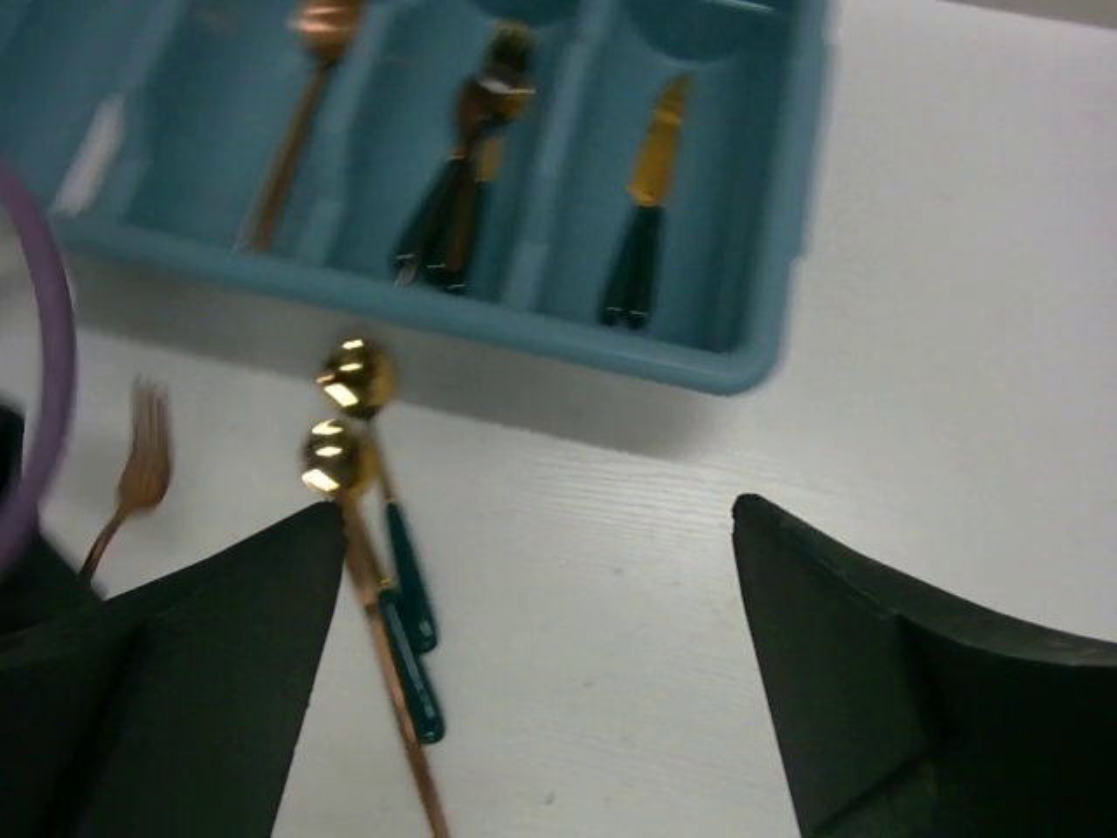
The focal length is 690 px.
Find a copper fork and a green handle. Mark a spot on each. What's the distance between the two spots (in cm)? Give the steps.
Copper fork: pixel (145, 458), depth ≈ 39.4 cm
Green handle: pixel (416, 610), depth ≈ 37.1 cm
Gap across the image ≈ 18.0 cm
Depth gap = 39.4 - 37.1 = 2.3 cm
Distance = √(gap across the image² + depth gap²) = √(18.0² + 2.3²) = 18.1 cm
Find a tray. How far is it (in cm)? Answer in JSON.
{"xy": [145, 109], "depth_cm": 38.9}
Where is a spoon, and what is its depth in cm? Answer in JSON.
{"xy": [327, 25], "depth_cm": 45.8}
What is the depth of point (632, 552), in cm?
39.2
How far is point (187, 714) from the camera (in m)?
0.09
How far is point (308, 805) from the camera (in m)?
0.35
